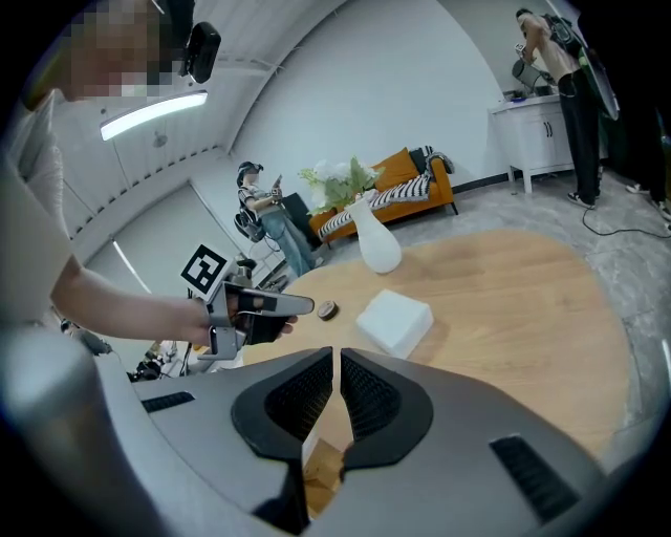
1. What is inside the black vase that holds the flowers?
The vase holding the flowers is actually white, not black, and what can be seen is the bouquet with green leaves coming out of its top.
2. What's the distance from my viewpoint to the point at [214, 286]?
6.5 in
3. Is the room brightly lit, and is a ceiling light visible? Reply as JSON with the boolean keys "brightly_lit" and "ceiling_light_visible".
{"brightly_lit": true, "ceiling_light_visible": true}
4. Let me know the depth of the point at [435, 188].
43.7 in
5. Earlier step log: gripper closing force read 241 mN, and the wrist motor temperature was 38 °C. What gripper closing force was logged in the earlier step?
The logged gripper closing force was 241 mN.
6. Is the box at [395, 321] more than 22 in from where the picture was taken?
no
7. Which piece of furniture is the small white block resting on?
The white block is resting on the wooden table.
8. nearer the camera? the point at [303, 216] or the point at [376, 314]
the point at [376, 314]
